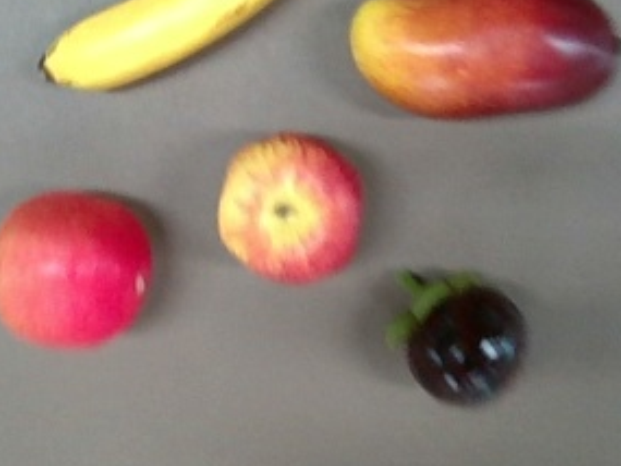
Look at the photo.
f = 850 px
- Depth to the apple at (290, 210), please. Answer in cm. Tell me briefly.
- Roughly 37.9 centimeters.
